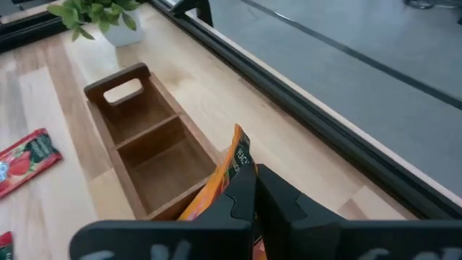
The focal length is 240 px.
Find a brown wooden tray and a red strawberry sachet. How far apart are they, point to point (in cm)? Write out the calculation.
Brown wooden tray: pixel (162, 152), depth ≈ 24.7 cm
Red strawberry sachet: pixel (31, 155), depth ≈ 26.4 cm
Offset in the image plane ≈ 15.6 cm
Depth offset = 26.4 - 24.7 = 1.7 cm
Distance = √(offset in the image plane² + depth offset²) = √(15.6² + 1.7²) = 15.7 cm
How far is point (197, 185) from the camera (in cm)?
17.6
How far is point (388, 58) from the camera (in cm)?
167.0
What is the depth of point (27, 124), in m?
0.305
